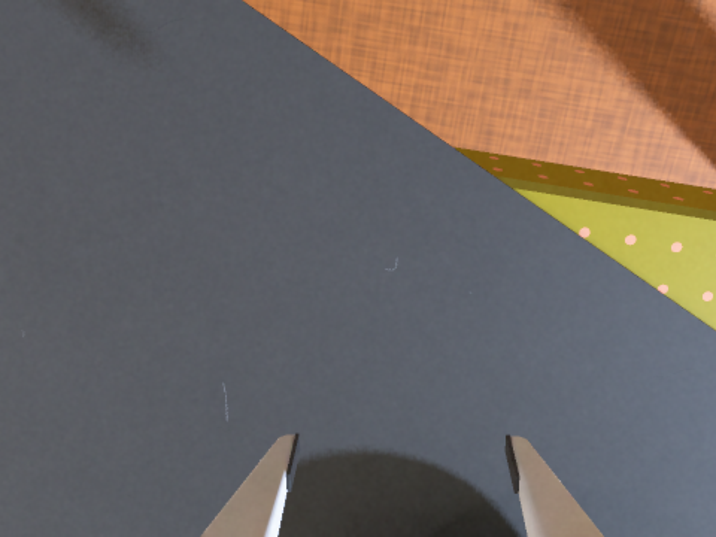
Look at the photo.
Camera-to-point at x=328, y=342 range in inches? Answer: 8.6 in
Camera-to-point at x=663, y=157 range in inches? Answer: 34.6 in
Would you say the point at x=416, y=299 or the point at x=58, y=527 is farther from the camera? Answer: The point at x=58, y=527
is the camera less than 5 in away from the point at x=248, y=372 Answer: No
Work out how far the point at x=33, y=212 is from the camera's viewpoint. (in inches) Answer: 8.3 in
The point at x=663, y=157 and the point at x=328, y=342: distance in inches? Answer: 30.3 in
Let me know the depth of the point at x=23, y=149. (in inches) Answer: 8.0 in
